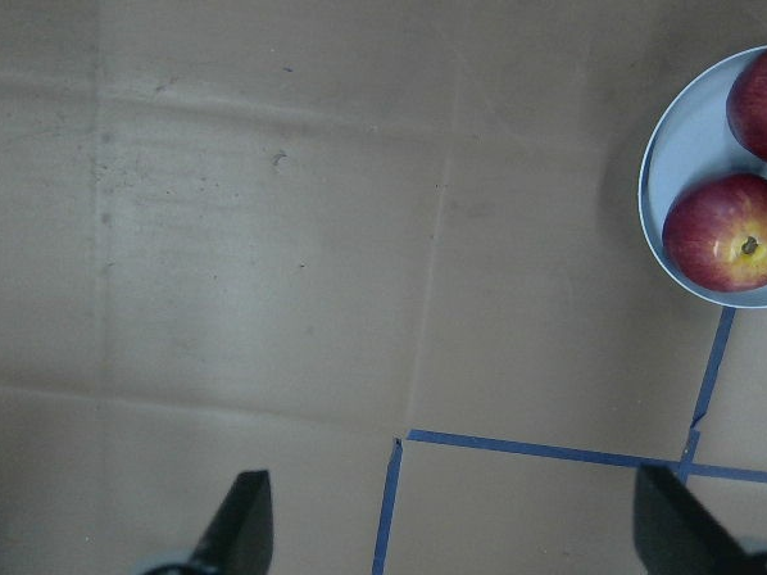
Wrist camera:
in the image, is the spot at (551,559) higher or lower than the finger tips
lower
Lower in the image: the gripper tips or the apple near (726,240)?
the gripper tips
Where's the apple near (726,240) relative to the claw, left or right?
right
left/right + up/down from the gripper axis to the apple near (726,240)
right 188 millimeters, then up 55 millimeters
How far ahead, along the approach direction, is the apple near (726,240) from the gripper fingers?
approx. 216 millimeters
